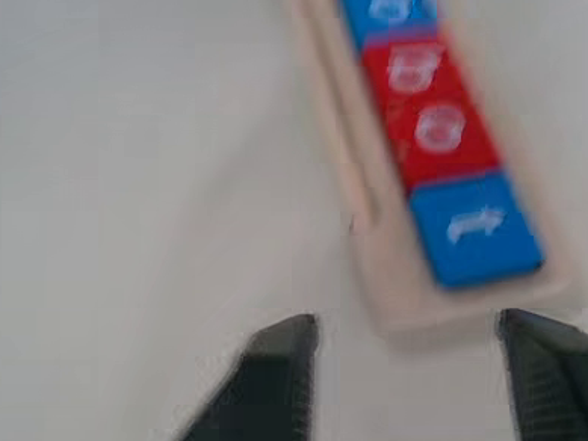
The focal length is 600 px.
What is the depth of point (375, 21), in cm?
19.4
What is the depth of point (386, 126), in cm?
17.7
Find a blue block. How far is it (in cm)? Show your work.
Location: (473, 230)
Opposite edges: (423, 246), (522, 213)
Apparent size = √((522 − 423)² + (246 − 213)²) = 104 px
Real size ≈ 2.9 cm
Depth = focal length × real size / apparent size = 600 × 2.9 / 104 = 16.7 cm
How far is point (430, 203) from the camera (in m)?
0.163
